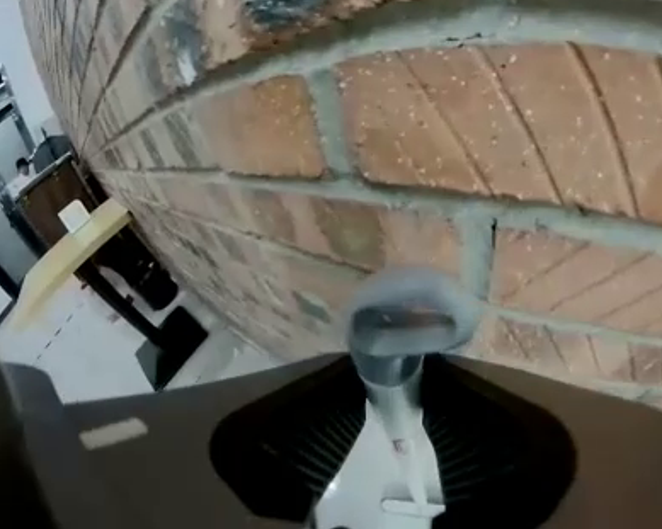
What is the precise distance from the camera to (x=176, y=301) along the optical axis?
1493 millimetres

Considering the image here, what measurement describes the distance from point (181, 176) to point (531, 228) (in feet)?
0.939

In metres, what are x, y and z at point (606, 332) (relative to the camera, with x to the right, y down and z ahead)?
(0.122, 0.038, 0.075)

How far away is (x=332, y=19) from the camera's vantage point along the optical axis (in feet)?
0.199

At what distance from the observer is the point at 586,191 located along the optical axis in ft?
0.159

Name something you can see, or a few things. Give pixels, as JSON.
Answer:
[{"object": "broom", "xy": [383, 485]}]

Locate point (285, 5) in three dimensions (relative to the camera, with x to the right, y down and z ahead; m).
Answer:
(-0.022, -0.086, 0.065)

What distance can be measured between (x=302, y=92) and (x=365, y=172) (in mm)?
41

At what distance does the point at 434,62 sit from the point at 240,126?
4.26 inches

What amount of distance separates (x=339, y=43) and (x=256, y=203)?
0.416ft

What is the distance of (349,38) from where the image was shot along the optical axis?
63mm

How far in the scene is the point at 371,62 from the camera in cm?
6.5

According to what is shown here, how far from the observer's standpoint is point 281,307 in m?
0.344

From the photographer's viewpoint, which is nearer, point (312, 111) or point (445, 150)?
point (445, 150)

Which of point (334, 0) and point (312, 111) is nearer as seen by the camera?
point (334, 0)

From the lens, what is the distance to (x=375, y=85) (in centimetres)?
7.0

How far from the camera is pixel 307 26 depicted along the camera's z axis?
0.067 m

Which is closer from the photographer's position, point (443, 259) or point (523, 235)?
point (523, 235)
